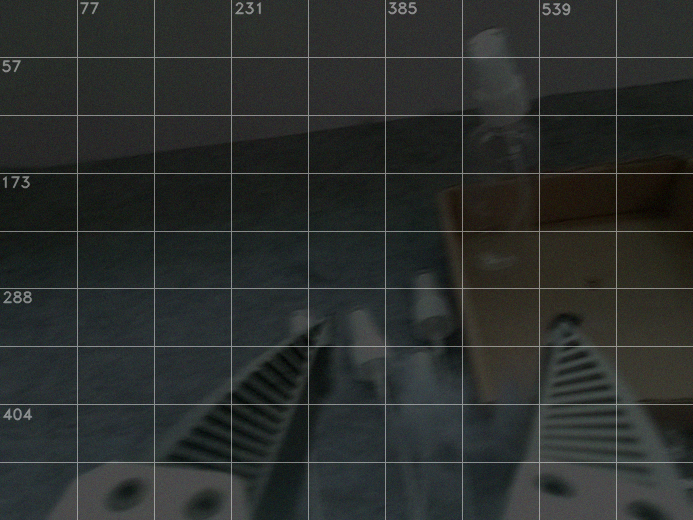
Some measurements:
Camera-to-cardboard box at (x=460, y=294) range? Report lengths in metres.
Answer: Estimated at 0.258 meters.
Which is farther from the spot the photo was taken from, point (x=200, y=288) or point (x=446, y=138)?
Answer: Point (x=446, y=138), it's more distant.
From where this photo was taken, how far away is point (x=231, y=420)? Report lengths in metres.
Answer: 0.094 meters, roughly.
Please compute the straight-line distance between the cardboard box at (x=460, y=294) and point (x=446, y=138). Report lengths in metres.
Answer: It comes to 0.208 meters.
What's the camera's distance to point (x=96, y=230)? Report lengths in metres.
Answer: Roughly 0.421 meters.
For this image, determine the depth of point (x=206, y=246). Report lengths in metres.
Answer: The depth is 0.382 meters.
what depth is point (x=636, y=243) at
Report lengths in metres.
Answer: That's 0.307 meters.
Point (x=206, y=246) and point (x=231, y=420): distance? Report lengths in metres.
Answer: ~0.304 meters
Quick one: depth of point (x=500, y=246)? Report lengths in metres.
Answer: 0.308 meters or so.
